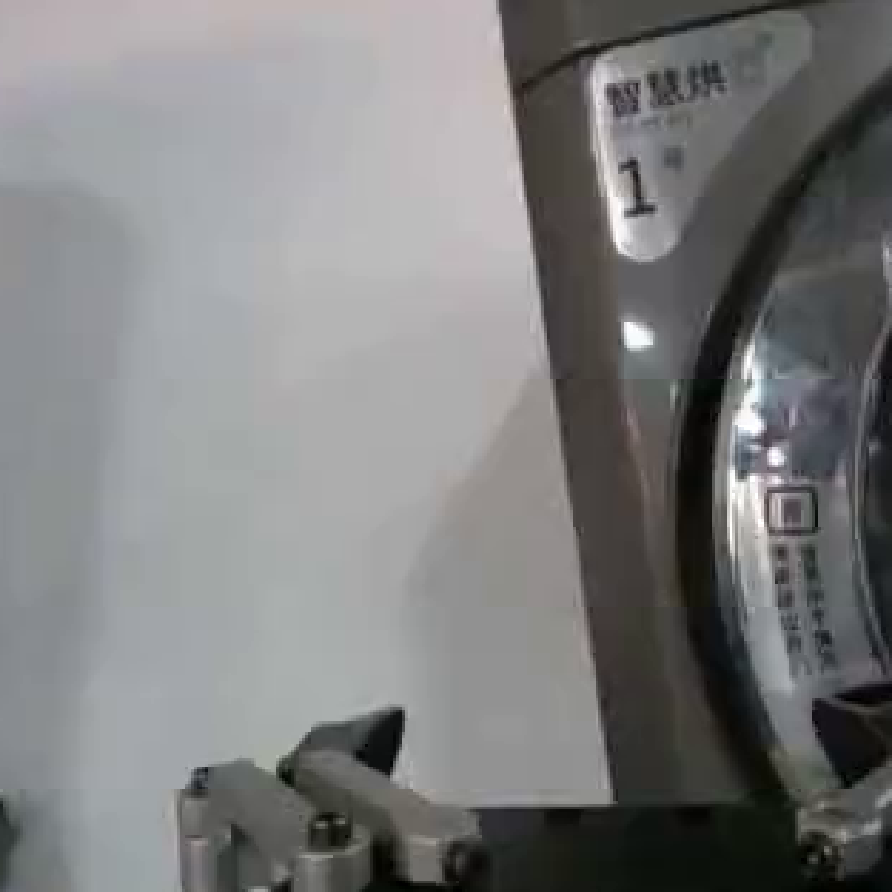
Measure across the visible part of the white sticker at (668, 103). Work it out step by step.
Actual span ≈ 8.9 cm
Opposite edges: (602, 57), (730, 148)
Span in pixels = √((730 - 602)² + (148 - 57)²) = 157 px
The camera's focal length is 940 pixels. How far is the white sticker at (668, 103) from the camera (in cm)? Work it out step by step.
Depth = focal length · actual span / span in pixels = 940 · 8.9 / 157 = 53.3 cm
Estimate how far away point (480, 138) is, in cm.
133.3
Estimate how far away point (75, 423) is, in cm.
136.8
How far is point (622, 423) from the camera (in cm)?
51.0
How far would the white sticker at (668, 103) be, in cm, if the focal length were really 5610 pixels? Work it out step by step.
Depth = focal length · actual span / span in pixels = 5610 · 8.9 / 157 = 318.0 cm
